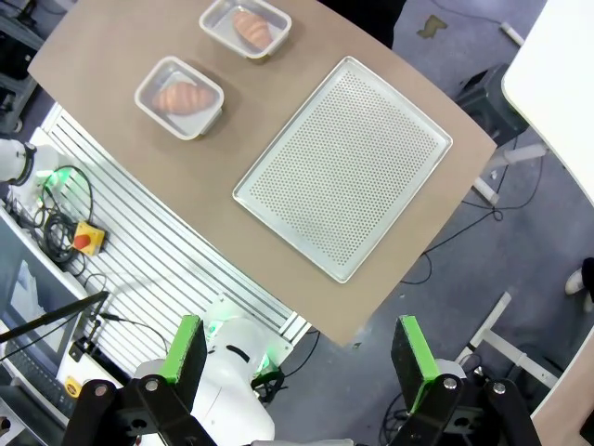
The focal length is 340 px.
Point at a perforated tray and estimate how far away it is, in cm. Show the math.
Position in the image: (339, 174)
Opposite edges: (288, 123), (400, 213)
Apparent size = √((400 − 288)² + (213 − 123)²) = 144 px
Physical size ≈ 30.6 cm
Depth = focal length × physical size / apparent size = 340 × 30.6 / 144 = 72.2 cm
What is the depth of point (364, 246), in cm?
69.8
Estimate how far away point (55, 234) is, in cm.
84.6
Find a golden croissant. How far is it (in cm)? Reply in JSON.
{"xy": [182, 98], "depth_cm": 65.9}
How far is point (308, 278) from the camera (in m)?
0.709
